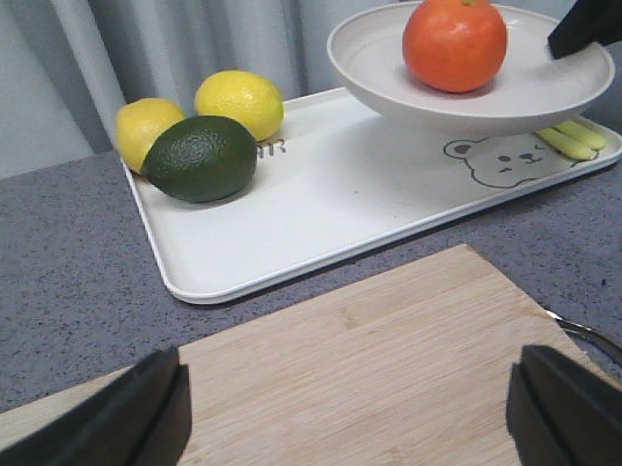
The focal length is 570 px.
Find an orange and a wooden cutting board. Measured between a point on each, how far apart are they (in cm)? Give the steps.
Orange: at (455, 39), depth: about 36.9 cm
Wooden cutting board: at (350, 436), depth: about 25.7 cm
Gap in the image plane: about 23.1 cm
Depth gap = 36.9 - 25.7 = 11.2 cm
Total distance = sqrt(gap in the image plane^2 + depth gap^2) = sqrt(23.1^2 + 11.2^2) = 25.7 cm
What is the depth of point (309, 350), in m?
0.301
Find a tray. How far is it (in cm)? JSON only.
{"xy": [350, 182], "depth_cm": 46.6}
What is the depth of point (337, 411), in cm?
26.8
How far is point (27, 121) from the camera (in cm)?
51.3
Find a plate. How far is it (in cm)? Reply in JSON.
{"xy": [538, 91], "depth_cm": 40.9}
